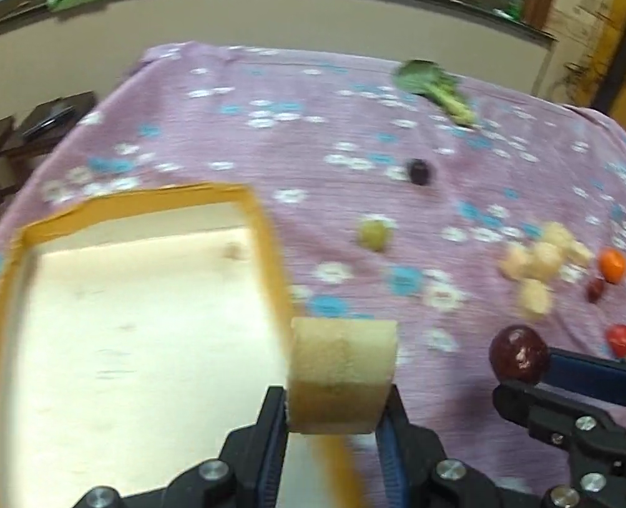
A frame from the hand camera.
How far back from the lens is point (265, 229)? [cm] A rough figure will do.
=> 24 cm.
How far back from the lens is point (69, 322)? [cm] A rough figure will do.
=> 21 cm.
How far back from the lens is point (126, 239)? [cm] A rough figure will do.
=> 27 cm.
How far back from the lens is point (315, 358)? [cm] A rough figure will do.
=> 10 cm.
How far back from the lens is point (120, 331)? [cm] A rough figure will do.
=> 22 cm.
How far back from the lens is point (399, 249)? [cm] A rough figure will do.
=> 30 cm.
